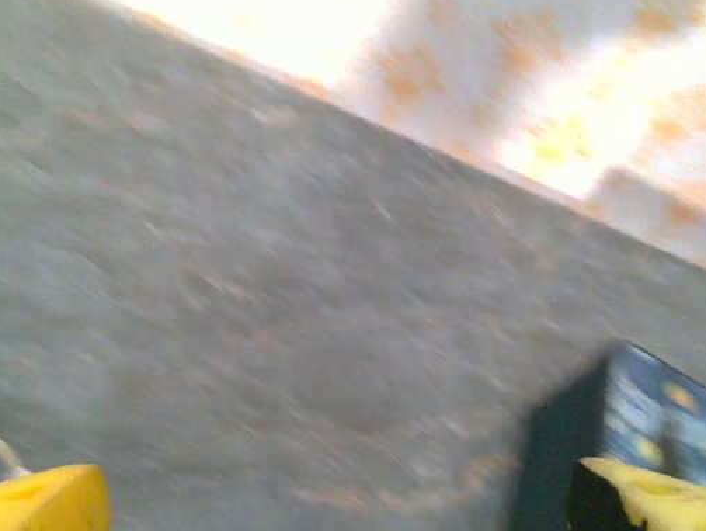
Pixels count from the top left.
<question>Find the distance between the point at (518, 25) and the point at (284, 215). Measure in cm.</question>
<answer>roughly 23.5 cm</answer>
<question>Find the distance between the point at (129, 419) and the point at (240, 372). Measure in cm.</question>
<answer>roughly 5.8 cm</answer>
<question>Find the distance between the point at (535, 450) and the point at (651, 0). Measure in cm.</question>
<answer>roughly 32.5 cm</answer>
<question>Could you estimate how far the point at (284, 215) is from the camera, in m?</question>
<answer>roughly 0.361 m</answer>
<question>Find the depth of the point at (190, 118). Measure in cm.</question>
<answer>roughly 38.6 cm</answer>
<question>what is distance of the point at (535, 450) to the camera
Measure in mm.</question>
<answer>roughly 304 mm</answer>
